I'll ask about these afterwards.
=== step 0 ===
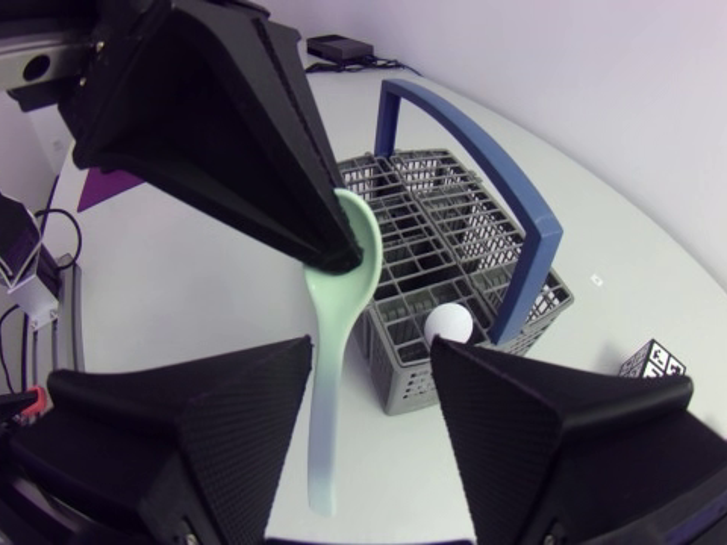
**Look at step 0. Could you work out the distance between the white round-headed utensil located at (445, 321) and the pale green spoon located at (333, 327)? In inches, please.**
3.9

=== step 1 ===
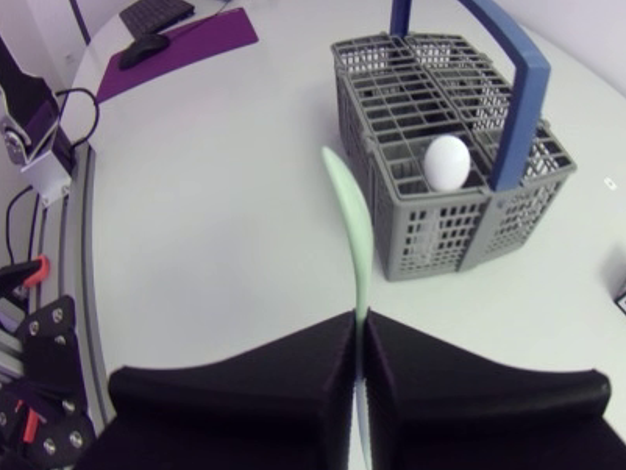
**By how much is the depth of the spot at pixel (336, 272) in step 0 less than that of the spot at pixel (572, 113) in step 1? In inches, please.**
12.1

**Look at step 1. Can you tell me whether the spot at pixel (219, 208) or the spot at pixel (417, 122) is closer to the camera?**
spot at pixel (417, 122)

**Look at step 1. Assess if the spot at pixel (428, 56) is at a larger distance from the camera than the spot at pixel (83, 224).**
No

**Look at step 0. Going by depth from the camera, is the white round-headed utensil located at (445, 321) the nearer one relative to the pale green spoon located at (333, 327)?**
No

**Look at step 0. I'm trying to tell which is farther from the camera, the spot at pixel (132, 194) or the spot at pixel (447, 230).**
spot at pixel (132, 194)

